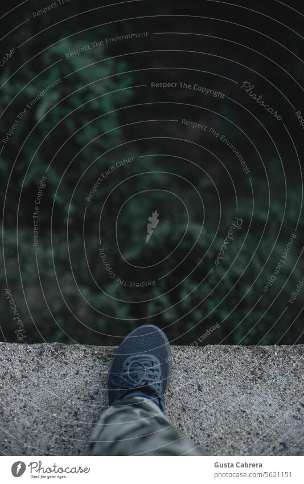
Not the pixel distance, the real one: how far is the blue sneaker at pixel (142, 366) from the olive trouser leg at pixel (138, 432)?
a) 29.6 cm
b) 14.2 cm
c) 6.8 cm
b)
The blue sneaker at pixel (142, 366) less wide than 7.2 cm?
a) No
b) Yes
a)
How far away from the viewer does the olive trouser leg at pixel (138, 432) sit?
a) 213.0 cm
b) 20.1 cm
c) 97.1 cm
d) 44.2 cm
c)
